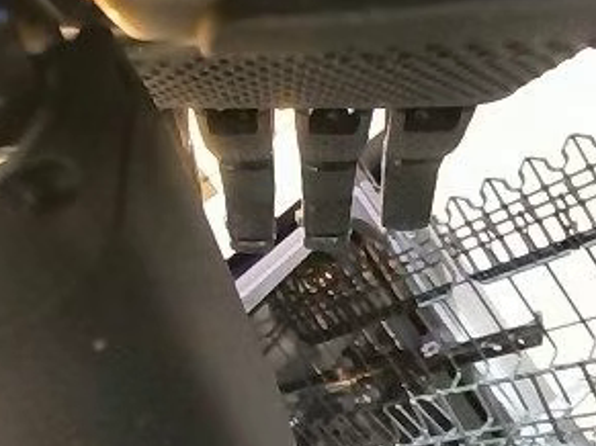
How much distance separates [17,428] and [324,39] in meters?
0.048

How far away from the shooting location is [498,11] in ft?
0.209

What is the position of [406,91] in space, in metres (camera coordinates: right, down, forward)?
(0.014, -0.016, 0.084)

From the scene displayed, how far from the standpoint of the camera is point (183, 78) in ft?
0.262

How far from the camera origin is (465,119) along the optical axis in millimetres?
131

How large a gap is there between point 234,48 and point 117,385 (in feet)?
0.112

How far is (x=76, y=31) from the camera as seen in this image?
0.055 metres

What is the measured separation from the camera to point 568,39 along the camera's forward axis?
0.072m

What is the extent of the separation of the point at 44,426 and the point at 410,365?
0.543 metres

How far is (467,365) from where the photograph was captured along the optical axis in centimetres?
55.3

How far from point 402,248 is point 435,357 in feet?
0.345

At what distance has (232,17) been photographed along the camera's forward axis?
0.057m

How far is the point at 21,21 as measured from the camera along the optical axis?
0.050 metres

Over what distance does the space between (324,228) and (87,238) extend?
131 millimetres

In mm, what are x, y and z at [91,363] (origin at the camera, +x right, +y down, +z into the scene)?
(-20, 13, 56)

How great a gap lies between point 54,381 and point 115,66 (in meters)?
0.029

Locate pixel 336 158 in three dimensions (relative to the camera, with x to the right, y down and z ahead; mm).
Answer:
(9, -15, 153)

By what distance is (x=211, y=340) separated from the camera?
0.066 m
